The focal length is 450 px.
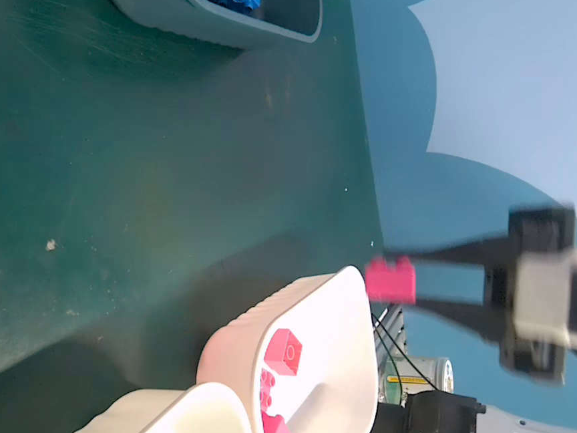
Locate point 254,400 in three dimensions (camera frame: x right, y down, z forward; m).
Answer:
(-0.025, 0.115, 0.296)

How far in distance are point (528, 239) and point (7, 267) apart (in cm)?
30.2

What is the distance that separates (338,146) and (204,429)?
43.7cm

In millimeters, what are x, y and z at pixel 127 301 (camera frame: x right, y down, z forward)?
(-106, 52, 277)

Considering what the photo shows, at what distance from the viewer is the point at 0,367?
0.200 metres

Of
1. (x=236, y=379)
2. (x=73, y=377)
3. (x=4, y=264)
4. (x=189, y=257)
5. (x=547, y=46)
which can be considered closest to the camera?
(x=4, y=264)

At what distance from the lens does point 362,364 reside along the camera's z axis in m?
0.517

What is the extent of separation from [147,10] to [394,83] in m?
0.554

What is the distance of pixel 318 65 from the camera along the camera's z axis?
23.58 inches

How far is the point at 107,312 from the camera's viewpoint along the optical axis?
0.858 feet

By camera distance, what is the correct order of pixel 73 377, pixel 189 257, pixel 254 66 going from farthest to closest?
pixel 254 66
pixel 189 257
pixel 73 377

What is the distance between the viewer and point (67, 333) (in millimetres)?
235

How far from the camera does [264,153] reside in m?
0.452

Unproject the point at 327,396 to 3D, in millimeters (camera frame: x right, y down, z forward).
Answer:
(38, 186, 505)

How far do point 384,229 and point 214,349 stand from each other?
0.538 m

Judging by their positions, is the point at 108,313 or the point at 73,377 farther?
the point at 108,313

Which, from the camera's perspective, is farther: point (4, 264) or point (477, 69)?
point (477, 69)

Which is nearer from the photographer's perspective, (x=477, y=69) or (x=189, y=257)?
(x=189, y=257)

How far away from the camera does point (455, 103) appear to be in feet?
2.457

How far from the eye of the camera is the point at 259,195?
0.439m

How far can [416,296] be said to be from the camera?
1.079ft

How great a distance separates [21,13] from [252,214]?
24.9cm

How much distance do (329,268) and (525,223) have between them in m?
0.297
